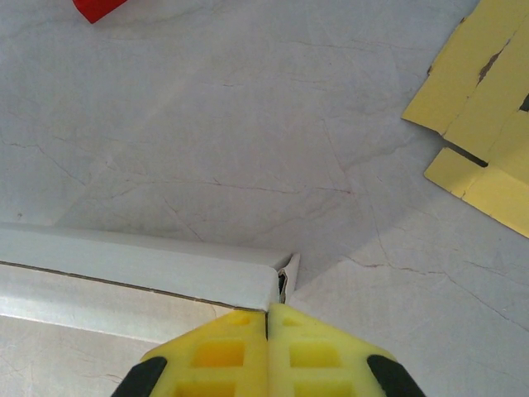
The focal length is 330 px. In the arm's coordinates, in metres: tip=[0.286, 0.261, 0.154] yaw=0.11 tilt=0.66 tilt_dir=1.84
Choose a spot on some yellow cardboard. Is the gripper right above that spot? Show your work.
Yellow cardboard: pixel (473, 98)
Spot straight below the gripper: (289, 286)
Gap right in the picture ~ 0.127 m
Gap up in the picture ~ 0.122 m
Picture right, in the arm's axes = (cos(yaw), sin(yaw)) = (cos(0.11), sin(0.11)) = (0.994, 0.110)
Picture up, in the arm's axes = (-sin(yaw), cos(yaw)) = (-0.110, 0.994)
Move = gap right * picture right + gap up * picture up = 0.127 * (0.994, 0.110) + 0.122 * (-0.110, 0.994) = (0.113, 0.135) m
Target = tip + move = (0.286, 0.261) + (0.113, 0.135) = (0.399, 0.396) m
Length of the move = sqrt(0.113**2 + 0.135**2) = 0.176 m
Lined up (within 0.02 m)? 0.176 >= 0.02, so no
